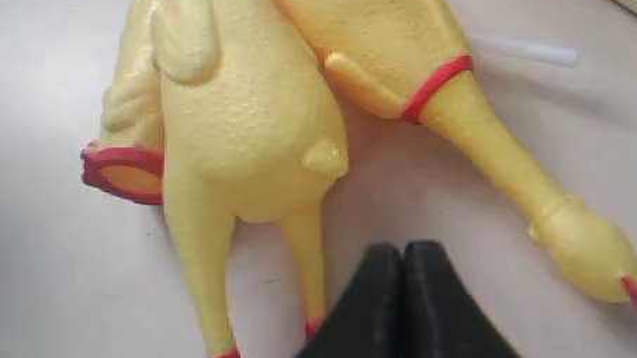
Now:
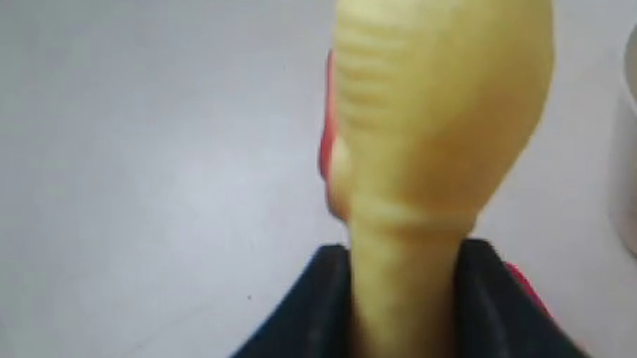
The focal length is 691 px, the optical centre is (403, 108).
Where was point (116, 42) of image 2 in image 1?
out of view
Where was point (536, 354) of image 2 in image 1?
on the gripper
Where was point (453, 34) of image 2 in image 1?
out of view
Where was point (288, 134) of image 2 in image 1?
out of view
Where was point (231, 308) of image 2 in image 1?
out of view
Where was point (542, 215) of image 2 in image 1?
out of view
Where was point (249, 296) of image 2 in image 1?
out of view
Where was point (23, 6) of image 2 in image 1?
out of view
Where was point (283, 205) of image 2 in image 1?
out of view
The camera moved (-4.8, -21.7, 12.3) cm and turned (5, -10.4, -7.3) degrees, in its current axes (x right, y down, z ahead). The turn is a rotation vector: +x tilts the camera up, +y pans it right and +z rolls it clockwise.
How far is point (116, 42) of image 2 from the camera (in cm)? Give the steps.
Match in image 1: out of view, so can't triangulate
Depth by eye ≈ 59.9 cm
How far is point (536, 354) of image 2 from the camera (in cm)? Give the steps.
Match in image 1: it moves with the camera, so can't triangulate
Depth by eye ≈ 7.8 cm
